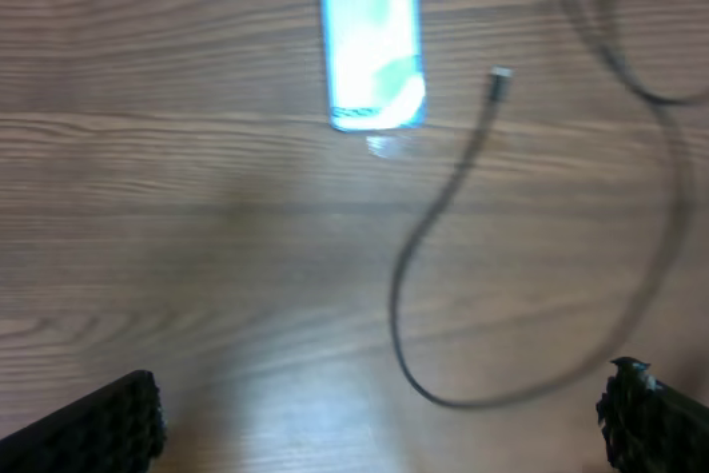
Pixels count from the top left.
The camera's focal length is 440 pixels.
- The phone at (375, 75): still ahead of the fingertips after they advance 7 in in the direction they face? (Y/N)
= Y.
- Tell me the sideways distance I'd have to cover to line up with the phone at (375, 75). Give it in inches. Leave out the unit. Use signs: + is right.
= 0.2
- How far is the phone at (375, 75) displaced vertically from the end effector's aim, in the end effector frame in inches? Leave out the unit. Use signs: + is up.
= 1.5
